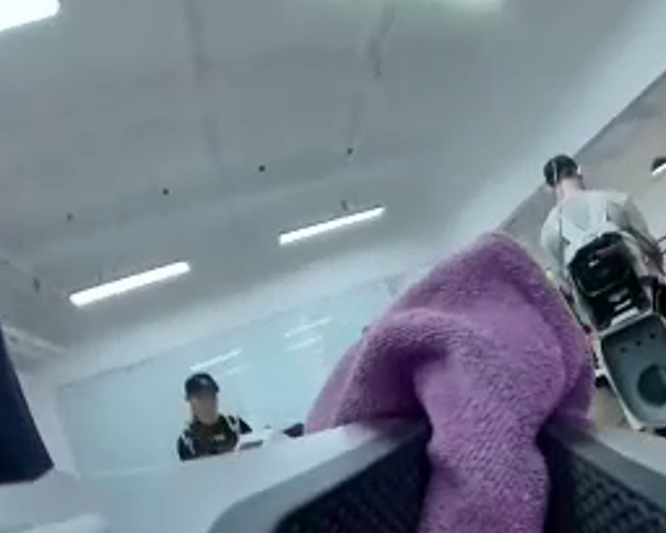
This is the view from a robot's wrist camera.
measured depth of the spot at pixel (349, 248)	19.4 ft
lens-to-spot at pixel (391, 336) distance	0.4 ft
the spot at pixel (271, 279) depth (from camera)	18.8 ft
the spot at pixel (412, 154) range from camera	17.2 ft
depth at the spot at pixel (193, 344)	17.7 ft
the spot at pixel (193, 344) / the spot at pixel (391, 336) distance	18.6 ft
